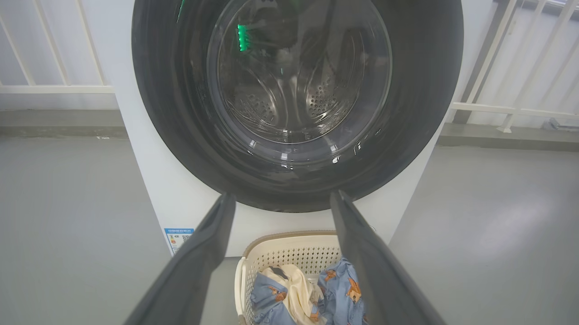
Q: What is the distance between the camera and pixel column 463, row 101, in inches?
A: Approx. 57.0 in
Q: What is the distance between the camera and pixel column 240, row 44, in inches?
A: Approx. 14.4 in
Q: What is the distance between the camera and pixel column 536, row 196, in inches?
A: Approx. 38.3 in
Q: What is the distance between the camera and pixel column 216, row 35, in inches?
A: Approx. 13.5 in
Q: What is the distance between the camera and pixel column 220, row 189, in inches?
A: Approx. 16.8 in
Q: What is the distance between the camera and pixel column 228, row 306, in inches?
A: Approx. 19.5 in
